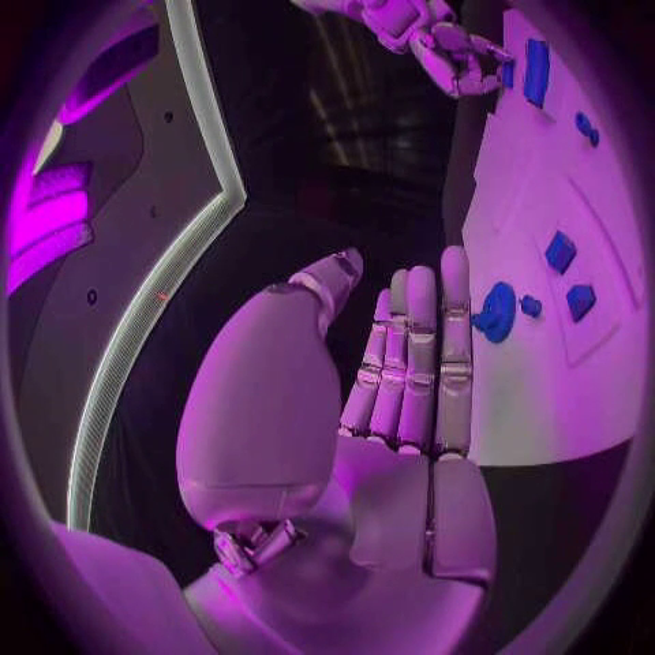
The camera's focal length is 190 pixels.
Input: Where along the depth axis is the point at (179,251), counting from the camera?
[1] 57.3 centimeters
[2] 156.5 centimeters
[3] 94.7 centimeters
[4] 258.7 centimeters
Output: [3] 94.7 centimeters
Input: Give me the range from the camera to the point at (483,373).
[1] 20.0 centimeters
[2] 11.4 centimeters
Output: [1] 20.0 centimeters
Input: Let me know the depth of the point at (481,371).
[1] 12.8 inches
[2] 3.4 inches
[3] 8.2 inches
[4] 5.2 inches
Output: [3] 8.2 inches
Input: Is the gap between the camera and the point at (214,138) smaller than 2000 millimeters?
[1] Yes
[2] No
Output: [1] Yes
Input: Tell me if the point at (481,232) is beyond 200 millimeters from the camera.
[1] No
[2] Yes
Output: [2] Yes
